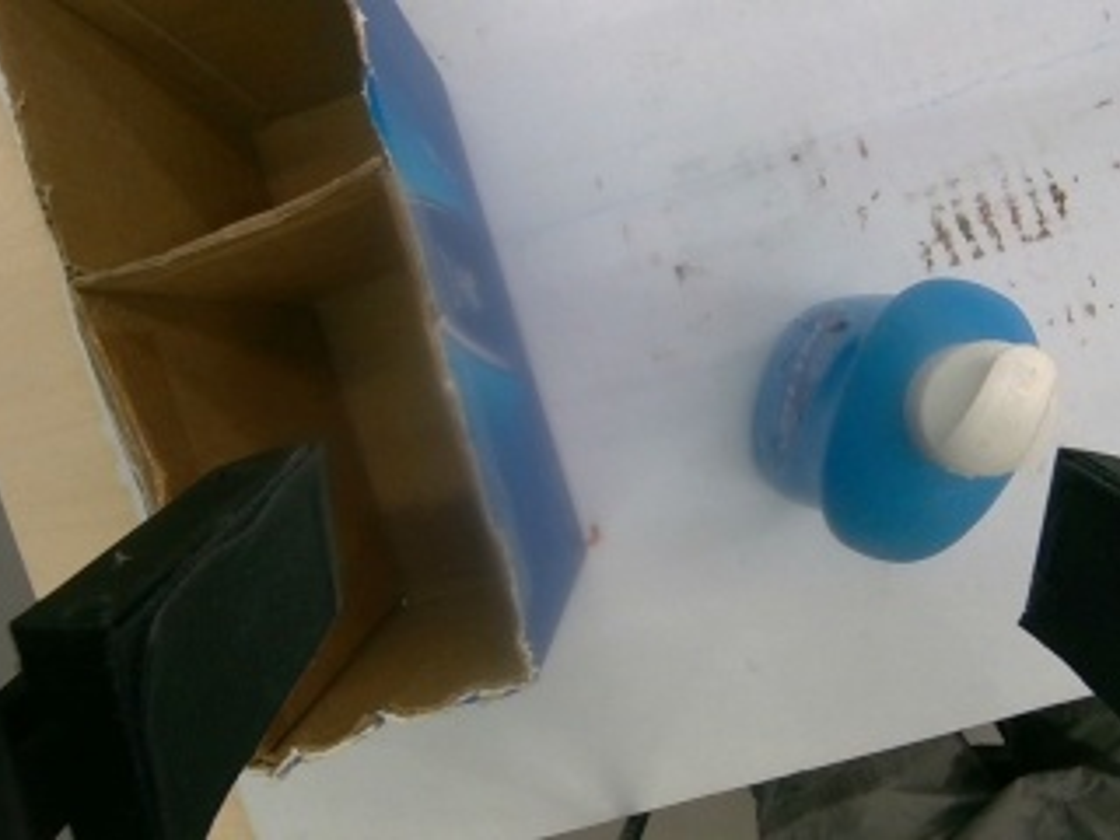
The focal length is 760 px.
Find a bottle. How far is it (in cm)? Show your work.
Location: (904, 411)
Endpoints: (817, 503), (994, 290)
Span in pixels = √((994 − 817)² + (503 − 290)²) = 277 px
True span ≈ 7.7 cm
Distance from the camera = focal length × true span ÷ span in pixels = 760 × 7.7 ÷ 277 = 21.1 cm
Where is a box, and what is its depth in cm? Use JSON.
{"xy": [218, 334], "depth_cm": 27.9}
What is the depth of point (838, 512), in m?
0.222
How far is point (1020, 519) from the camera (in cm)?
36.9
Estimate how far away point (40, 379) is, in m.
0.404
